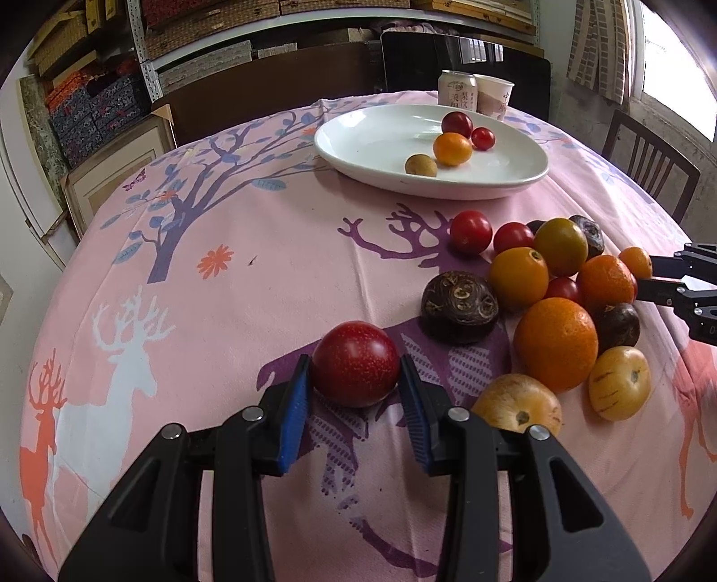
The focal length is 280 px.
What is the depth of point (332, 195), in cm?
23.3
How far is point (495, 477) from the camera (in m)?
0.051
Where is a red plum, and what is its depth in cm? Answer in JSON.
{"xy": [356, 353], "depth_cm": 10.3}
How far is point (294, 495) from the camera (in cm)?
9.8
